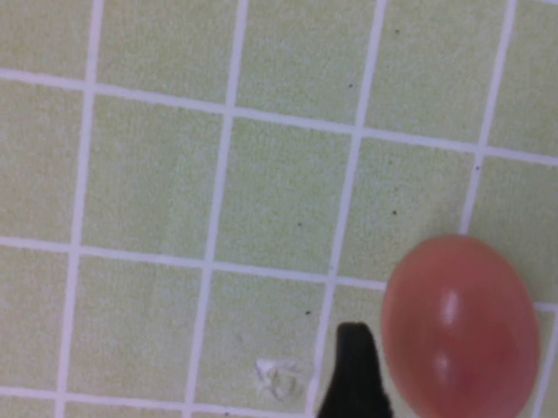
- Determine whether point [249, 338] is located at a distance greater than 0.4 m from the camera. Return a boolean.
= False
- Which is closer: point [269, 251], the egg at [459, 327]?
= egg at [459, 327]
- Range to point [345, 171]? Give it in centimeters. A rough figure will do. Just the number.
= 17
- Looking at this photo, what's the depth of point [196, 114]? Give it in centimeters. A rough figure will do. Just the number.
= 16
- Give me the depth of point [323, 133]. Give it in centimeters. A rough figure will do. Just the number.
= 16
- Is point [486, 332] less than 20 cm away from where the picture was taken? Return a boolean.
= True
